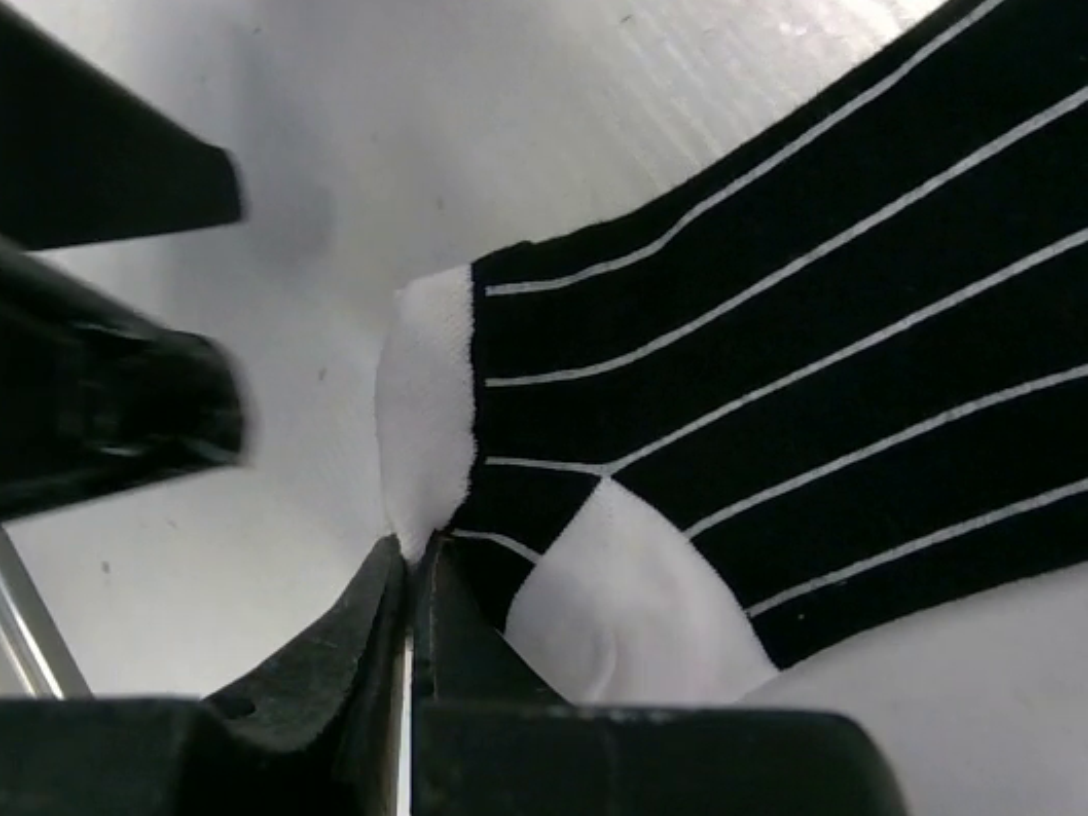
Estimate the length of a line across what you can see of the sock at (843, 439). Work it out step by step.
Physical size ≈ 8.0 cm
Edges: (699, 175), (933, 604)
Apparent size = √((933 - 699)² + (604 - 175)²) = 489 px
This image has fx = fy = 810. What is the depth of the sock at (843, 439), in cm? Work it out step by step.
Depth = focal length × physical size / apparent size = 810 × 8.0 / 489 = 13.3 cm
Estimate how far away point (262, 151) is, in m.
0.192
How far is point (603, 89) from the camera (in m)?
0.145
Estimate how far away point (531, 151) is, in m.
0.154
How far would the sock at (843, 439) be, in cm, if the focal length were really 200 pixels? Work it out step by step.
Depth = focal length × physical size / apparent size = 200 × 8.0 / 489 = 3.3 cm
